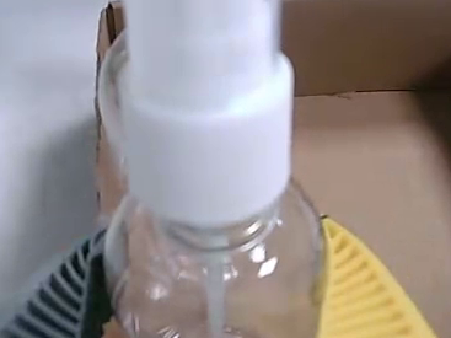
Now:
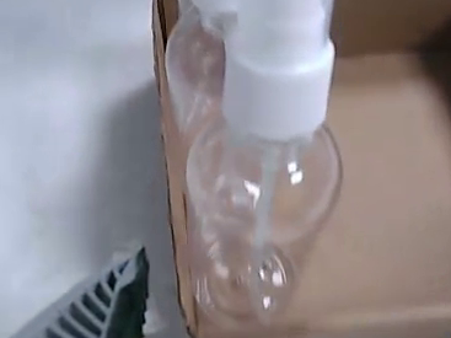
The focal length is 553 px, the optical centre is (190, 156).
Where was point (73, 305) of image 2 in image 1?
on the gripper
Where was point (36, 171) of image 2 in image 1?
out of view
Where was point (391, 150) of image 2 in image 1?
[385, 207]
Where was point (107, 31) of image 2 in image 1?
[51, 53]
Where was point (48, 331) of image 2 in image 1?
on the gripper
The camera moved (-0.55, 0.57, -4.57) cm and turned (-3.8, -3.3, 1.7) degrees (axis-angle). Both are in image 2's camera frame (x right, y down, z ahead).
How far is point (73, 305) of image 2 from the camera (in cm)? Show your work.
Same point in image 1: it moves with the camera, so can't triangulate
Depth by eye ≈ 10.2 cm
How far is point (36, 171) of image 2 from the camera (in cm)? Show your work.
Same point in image 1: out of view, so can't triangulate
Depth by eye ≈ 24.6 cm
